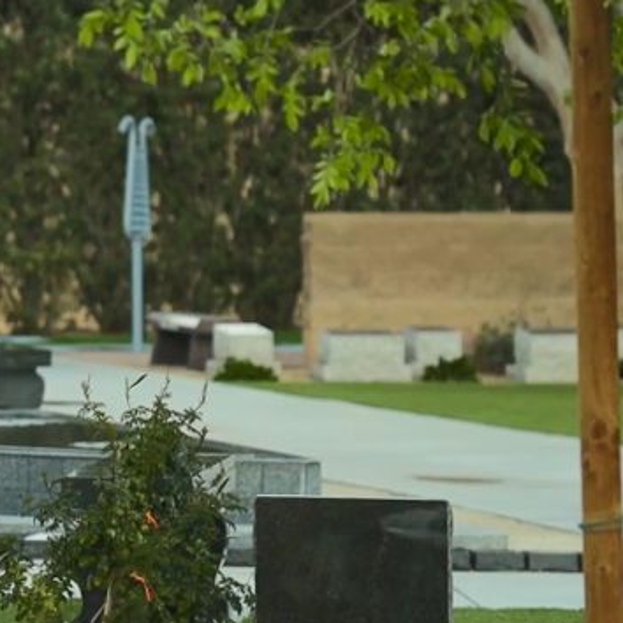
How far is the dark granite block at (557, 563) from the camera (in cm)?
1207.8
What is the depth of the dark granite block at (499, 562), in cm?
1207.8
